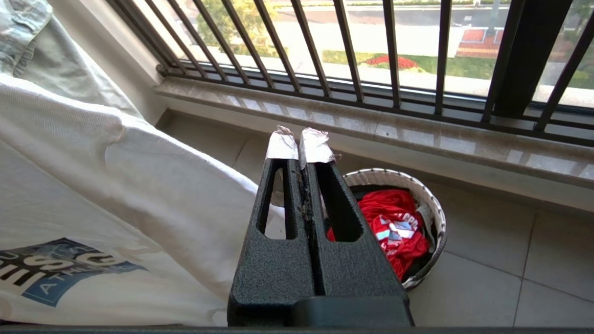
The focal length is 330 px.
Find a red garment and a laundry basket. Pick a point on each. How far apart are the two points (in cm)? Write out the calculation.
Red garment: pixel (395, 222), depth ≈ 90.2 cm
Laundry basket: pixel (377, 177), depth ≈ 101.2 cm
Offset across the image ≈ 11.5 cm
Depth offset = 101.2 − 90.2 = 11.0 cm
Total distance = √(offset across the image² + depth offset²) = √(11.5² + 11.0²) = 15.9 cm
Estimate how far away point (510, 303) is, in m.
0.952
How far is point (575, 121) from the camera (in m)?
0.842
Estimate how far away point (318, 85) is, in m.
1.257
